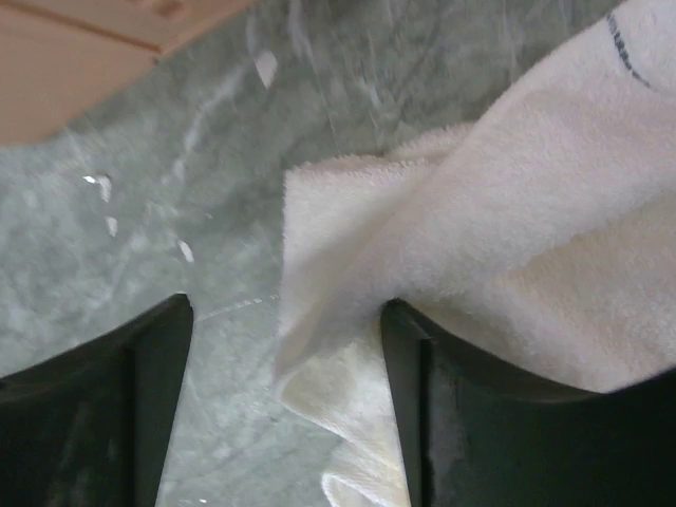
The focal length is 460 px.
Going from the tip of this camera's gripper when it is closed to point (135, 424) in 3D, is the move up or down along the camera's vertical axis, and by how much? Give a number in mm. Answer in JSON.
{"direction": "down", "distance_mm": 19}

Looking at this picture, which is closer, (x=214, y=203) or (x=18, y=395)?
(x=18, y=395)

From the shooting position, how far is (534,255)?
13.3cm

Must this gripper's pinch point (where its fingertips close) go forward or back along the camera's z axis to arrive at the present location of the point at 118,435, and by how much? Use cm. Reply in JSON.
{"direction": "back", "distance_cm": 6.1}

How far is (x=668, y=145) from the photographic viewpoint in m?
0.126

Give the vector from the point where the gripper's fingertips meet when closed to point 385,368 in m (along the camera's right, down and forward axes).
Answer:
(0.032, 0.019, 0.001)

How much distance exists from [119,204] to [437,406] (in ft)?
0.469

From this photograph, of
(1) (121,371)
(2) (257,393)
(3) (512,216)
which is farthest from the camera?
(2) (257,393)

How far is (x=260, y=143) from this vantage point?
16.4cm

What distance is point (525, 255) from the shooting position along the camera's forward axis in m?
0.130

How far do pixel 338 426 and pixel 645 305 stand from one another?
102 millimetres

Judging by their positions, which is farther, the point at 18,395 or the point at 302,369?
the point at 302,369

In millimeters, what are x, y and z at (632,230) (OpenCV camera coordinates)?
(86, -7, 140)

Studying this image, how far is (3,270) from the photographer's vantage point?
0.185 metres

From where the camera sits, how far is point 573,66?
12.9 cm

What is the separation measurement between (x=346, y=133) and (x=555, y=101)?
6.5cm

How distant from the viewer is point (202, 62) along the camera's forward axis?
6.17 inches

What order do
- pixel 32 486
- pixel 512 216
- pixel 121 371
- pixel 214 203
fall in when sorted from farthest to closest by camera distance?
pixel 214 203 > pixel 512 216 > pixel 121 371 > pixel 32 486

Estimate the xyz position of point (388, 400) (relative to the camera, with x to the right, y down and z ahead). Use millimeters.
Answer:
(16, 49, 153)

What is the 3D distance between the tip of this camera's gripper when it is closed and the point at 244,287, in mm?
38

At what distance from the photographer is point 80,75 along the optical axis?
13.1cm

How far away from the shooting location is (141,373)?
10.0 cm

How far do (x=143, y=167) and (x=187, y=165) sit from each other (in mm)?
18

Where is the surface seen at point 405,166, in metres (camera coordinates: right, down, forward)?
(0.019, -0.025, 0.134)

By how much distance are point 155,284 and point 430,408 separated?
13.0 cm

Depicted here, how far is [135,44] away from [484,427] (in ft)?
0.445

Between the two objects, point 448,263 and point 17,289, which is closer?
point 448,263
